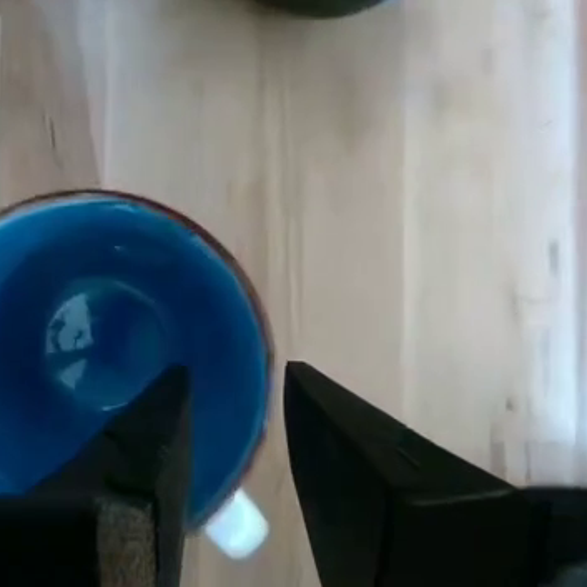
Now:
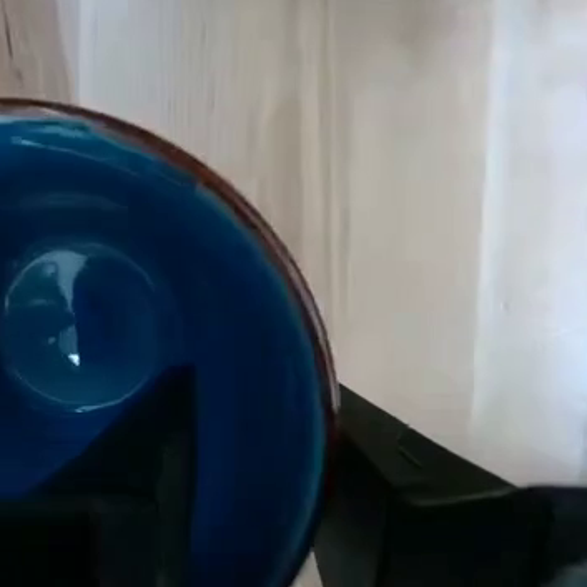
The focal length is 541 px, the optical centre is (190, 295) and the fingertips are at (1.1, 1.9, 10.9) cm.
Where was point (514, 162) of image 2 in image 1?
[425, 224]
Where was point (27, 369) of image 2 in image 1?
[64, 378]
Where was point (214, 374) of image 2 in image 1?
[204, 372]
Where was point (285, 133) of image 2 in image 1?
[255, 203]
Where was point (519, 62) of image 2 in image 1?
[425, 152]
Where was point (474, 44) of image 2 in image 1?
[390, 142]
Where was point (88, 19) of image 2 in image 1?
[112, 123]
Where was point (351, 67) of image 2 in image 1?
[303, 156]
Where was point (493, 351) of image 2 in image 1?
[417, 368]
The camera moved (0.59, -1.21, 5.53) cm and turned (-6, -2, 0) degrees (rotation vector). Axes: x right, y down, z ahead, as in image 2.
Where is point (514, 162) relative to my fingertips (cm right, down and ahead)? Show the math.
Same point in image 1: (425, 224)
Lens distortion: small
Without the rotation = (425, 224) rotated by (6, 2, 0) degrees = (453, 164)
Shift in x = 453 - 514 = -61 px
Pixels from centre = 453 - 190 = 263 px
Depth = (focal length · move right - pixels from centre · move ahead) / shift = (541 · 0.59 - 263 · 5.53) / (-61) = (319.19 - 1454.39) / (-61) = -1135.2 / (-61) = 18.6 cm
Right of the camera = (x - centre x) · depth / focal length = (514 - 190) · 18.6 / 541 = 11.1 cm
Down from the camera = (y - centre y) · depth / focal length = (162 - 295) · 18.6 / 541 = -4.6 cm
From the fingertips = (right, down, depth) - fingertips = (11.1, -4.6, 18.6) - (1.1, 1.9, 10.9) = (10.0, -6.5, 7.7) cm
Would the fingertips close on that exact spot? no
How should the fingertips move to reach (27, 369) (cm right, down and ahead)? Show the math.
Same point in image 1: (64, 378)
Lens distortion: small
Without the rotation = (64, 378) rotated by (6, 2, 0) degrees = (85, 320)
Shift in x = 85 - 27 = 58 px
Pixels from centre = 85 - 190 = -105 px
Depth = (focal length · move right - pixels from centre · move ahead) / shift = (541 · 0.59 - (-105) · 5.53) / 58 = (319.19 - (-580.65)) / 58 = 899.84 / 58 = 15.5 cm
Right of the camera = (x - centre x) · depth / focal length = (27 - 190) · 15.5 / 541 = -4.7 cm
Down from the camera = (y - centre y) · depth / focal length = (369 - 295) · 15.5 / 541 = 2.1 cm
From the fingertips = (right, down, depth) - fingertips = (-4.7, 2.1, 15.5) - (1.1, 1.9, 10.9) = (-5.8, 0.2, 4.6) cm
Would the fingertips close on that exact spot? no
